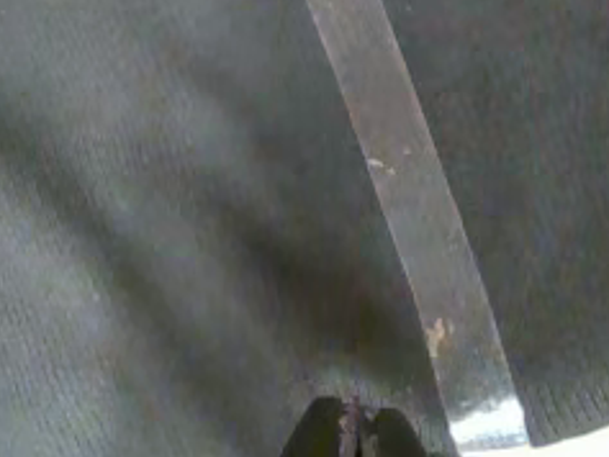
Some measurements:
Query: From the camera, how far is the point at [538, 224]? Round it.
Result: About 16 cm
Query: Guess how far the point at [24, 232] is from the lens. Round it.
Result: About 18 cm
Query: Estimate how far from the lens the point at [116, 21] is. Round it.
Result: About 17 cm
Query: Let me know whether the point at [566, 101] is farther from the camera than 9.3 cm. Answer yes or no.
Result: Yes
